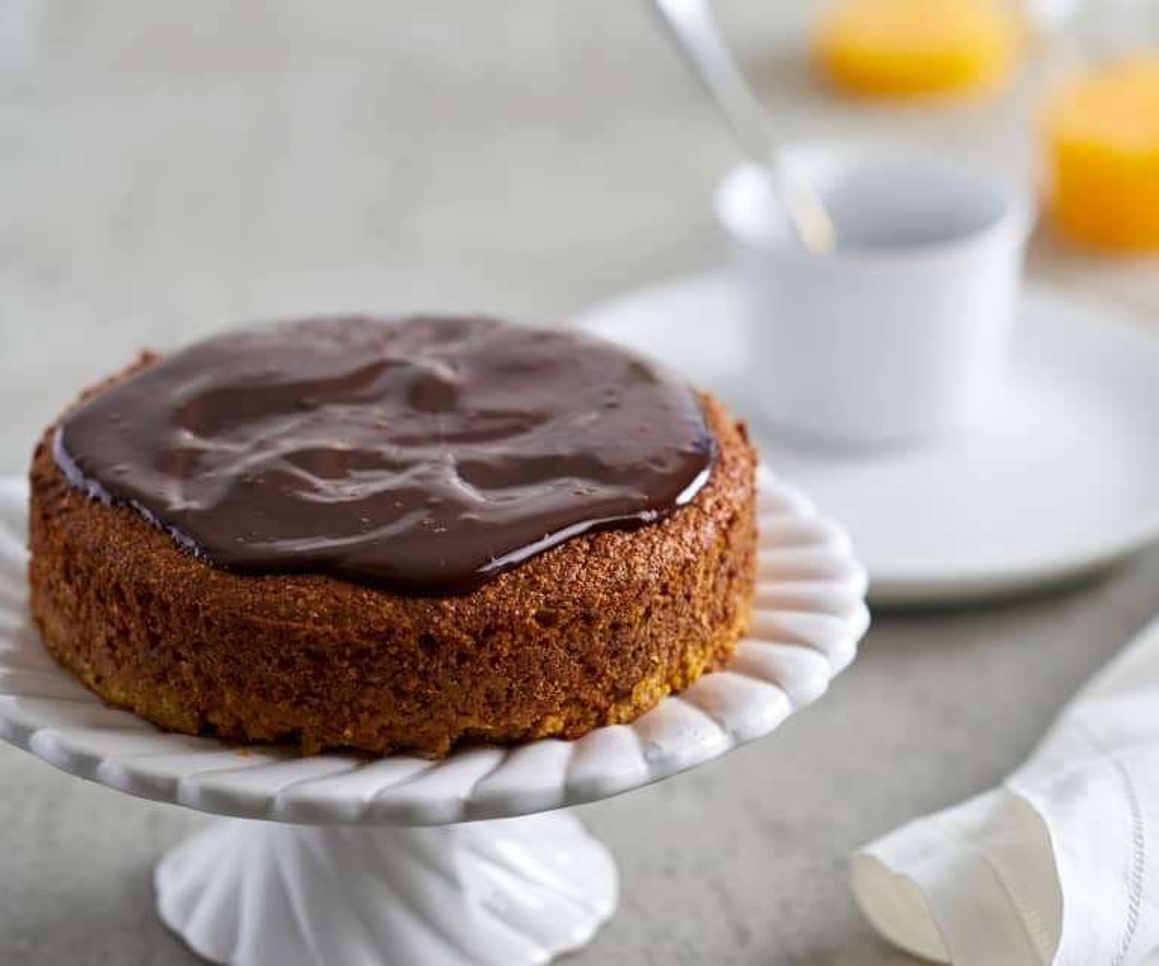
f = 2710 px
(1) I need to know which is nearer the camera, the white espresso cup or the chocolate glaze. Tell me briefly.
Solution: the chocolate glaze
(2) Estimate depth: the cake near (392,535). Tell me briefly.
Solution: Roughly 68.1 centimeters from the viewpoint.
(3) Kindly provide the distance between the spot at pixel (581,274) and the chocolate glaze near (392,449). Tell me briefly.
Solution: It's about 48.0 centimeters.
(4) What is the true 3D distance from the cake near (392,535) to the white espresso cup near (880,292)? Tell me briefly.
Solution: Close to 32.7 centimeters.
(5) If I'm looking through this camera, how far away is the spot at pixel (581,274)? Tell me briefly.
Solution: I'd say 119.0 centimeters.
